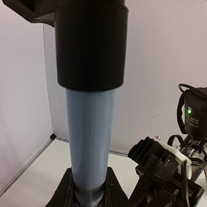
**Question:** What margin of depth does the surface at 57,91 have over the black collar located at 90,43?
1: 105.9 centimetres
2: 194.2 centimetres
3: 57.7 centimetres
**Answer:** 3: 57.7 centimetres

**Question:** farther from camera: the surface at 108,102 or the surface at 2,17?
1: the surface at 2,17
2: the surface at 108,102
**Answer:** 1: the surface at 2,17

**Question:** From this vantage point, how far off is the surface at 126,114?
1: 29.6 centimetres
2: 15.2 centimetres
3: 57.7 centimetres
4: 112.5 centimetres
**Answer:** 3: 57.7 centimetres

**Question:** The surface at 135,13 or the surface at 64,180, farther from camera?
1: the surface at 64,180
2: the surface at 135,13
**Answer:** 2: the surface at 135,13

**Question:** Distance from camera to the surface at 29,190: does it exceed 60 centimetres?
1: Yes
2: No
**Answer:** 2: No

**Question:** What distance separates the surface at 126,114 from the black collar located at 90,43?
1: 156.0 centimetres
2: 92.5 centimetres
3: 54.9 centimetres
4: 263.1 centimetres
**Answer:** 3: 54.9 centimetres

